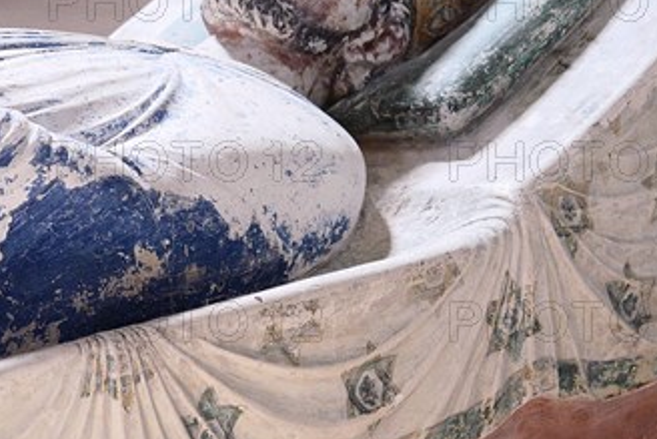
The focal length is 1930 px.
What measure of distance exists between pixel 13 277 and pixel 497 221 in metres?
0.79

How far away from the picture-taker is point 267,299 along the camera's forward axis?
2.61 m

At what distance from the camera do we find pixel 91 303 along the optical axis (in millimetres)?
2581

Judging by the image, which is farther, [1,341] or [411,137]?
[411,137]

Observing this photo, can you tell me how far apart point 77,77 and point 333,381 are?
588mm

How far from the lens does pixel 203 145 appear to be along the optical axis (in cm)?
275

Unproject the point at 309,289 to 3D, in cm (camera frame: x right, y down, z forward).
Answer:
(-3, 10, 266)

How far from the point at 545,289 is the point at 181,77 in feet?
2.16

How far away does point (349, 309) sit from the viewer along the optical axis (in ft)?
8.90

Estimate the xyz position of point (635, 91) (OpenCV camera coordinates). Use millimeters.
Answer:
(497, -208, 3155)

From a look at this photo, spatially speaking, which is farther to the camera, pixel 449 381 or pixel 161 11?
pixel 161 11

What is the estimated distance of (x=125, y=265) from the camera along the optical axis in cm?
260

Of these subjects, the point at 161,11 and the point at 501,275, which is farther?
the point at 161,11

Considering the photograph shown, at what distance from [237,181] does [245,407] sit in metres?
0.34

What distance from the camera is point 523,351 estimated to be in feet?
9.91

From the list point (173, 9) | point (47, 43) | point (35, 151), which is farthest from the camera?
point (173, 9)

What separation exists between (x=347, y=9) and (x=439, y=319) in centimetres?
67

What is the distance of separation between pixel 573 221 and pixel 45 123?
34.7 inches

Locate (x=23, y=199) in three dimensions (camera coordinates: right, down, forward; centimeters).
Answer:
(-40, -3, 251)

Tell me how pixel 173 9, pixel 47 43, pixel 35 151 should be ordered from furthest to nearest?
1. pixel 173 9
2. pixel 47 43
3. pixel 35 151

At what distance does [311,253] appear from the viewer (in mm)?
2881

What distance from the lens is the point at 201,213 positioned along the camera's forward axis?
2.69 metres

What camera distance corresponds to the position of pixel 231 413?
2.60 metres
